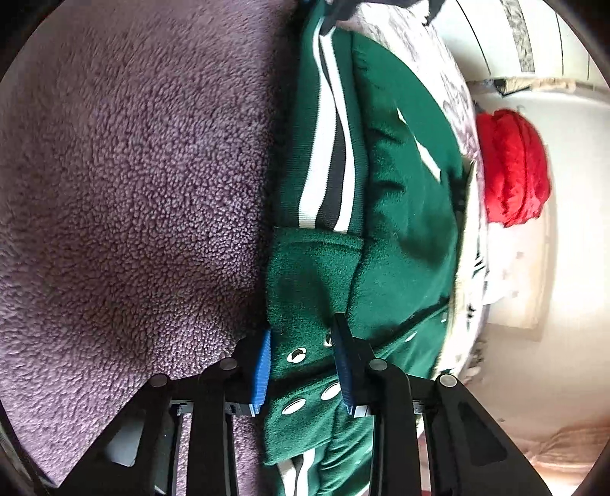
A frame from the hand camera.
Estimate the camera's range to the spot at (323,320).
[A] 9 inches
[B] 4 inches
B
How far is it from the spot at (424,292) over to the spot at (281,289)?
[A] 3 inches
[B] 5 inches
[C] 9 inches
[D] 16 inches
B
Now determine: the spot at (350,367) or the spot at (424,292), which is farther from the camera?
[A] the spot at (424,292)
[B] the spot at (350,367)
A
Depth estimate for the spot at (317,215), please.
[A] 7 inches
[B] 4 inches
B
